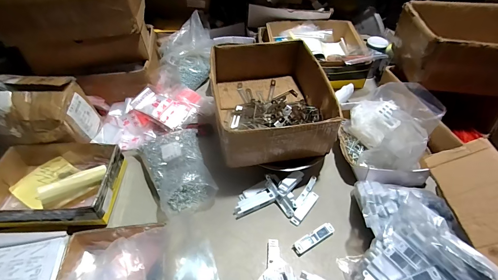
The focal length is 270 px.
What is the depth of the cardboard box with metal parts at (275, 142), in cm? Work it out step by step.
Edges: (214, 106), (339, 106)
Physical span ~ 30.8 cm
Span in pixels = 339 - 214 = 125 px
Distance = focal length * physical span / span in pixels = 270 * 30.8 / 125 = 66.5 cm
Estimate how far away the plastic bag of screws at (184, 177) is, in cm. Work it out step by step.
Edges: (166, 133), (195, 211)
Physical span ~ 20.0 cm
Span in pixels = sqrt((195 - 166)**2 + (211 - 133)**2) = 83 px
Distance = focal length * physical span / span in pixels = 270 * 20.0 / 83 = 65.1 cm
